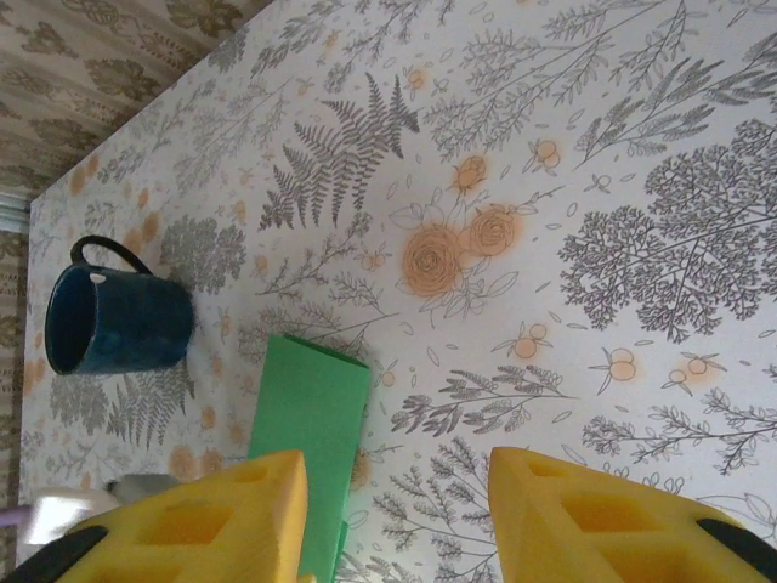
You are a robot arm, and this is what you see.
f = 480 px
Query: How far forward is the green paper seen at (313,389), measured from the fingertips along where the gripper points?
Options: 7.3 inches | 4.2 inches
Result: 7.3 inches
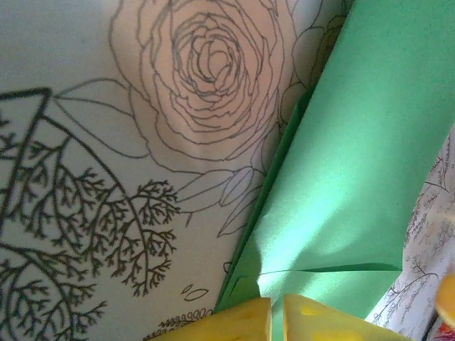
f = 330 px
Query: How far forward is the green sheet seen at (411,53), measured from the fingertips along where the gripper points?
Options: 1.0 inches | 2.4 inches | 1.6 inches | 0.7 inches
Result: 1.6 inches
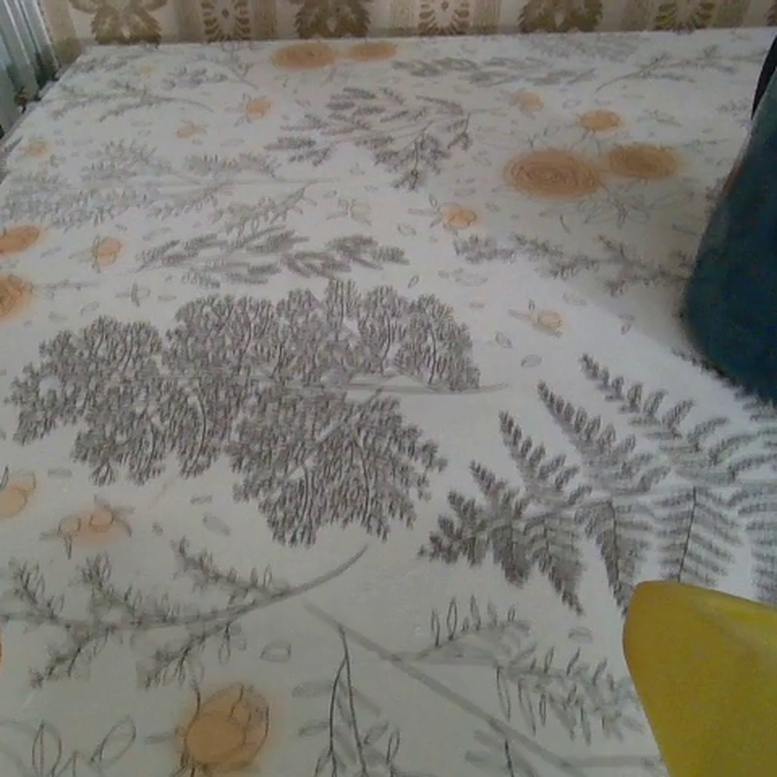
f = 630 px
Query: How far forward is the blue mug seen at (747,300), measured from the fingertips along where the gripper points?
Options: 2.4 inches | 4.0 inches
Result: 4.0 inches
